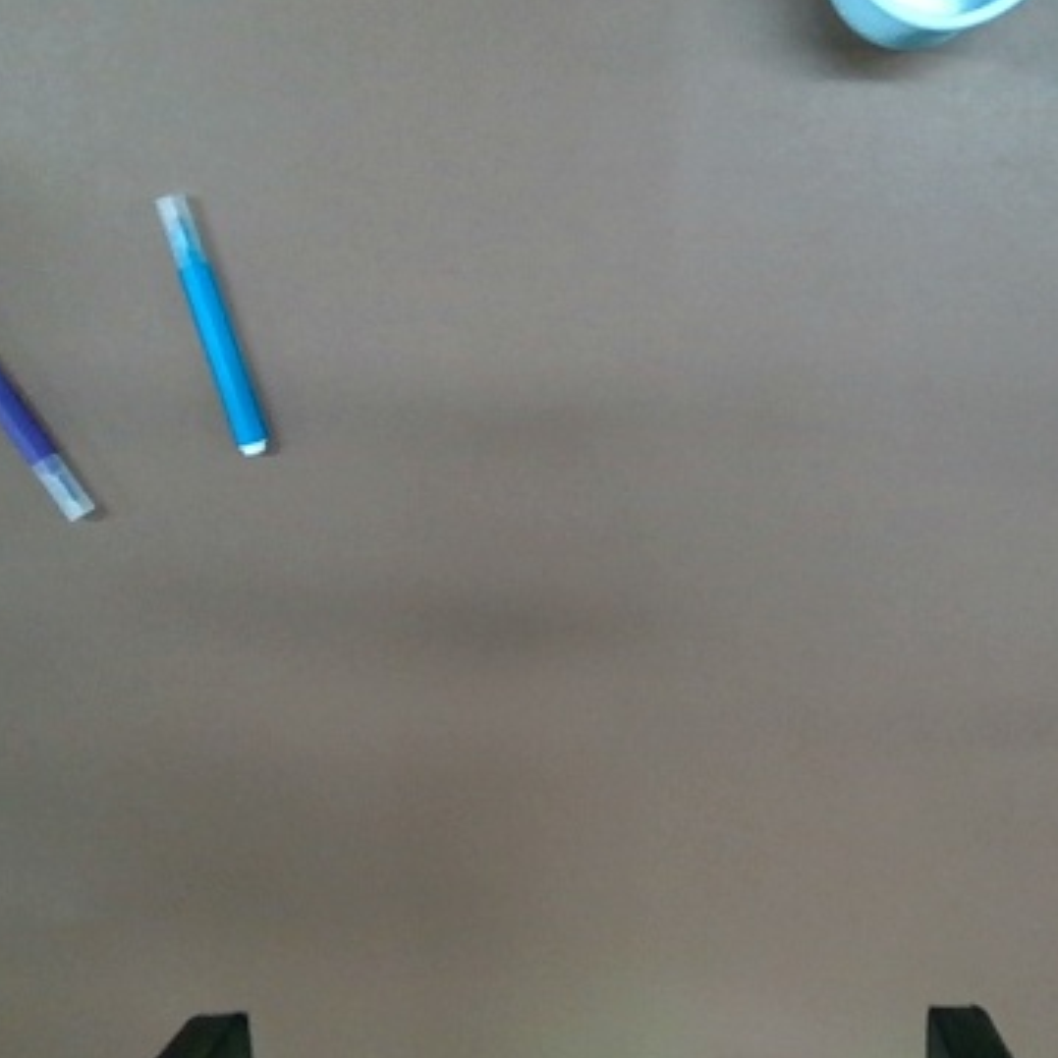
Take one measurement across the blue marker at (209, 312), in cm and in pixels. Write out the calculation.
Physical size ≈ 13.2 cm
Edge pixels: (170, 195), (256, 452)
Size in pixels = √((256 − 170)² + (452 − 195)²) = 271 px
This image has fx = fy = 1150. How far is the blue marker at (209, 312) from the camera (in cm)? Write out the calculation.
Depth = focal length × physical size ÷ size in pixels = 1150 × 13.2 ÷ 271 = 56.0 cm
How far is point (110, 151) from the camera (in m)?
0.563
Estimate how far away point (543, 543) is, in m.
0.612
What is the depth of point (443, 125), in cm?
54.8
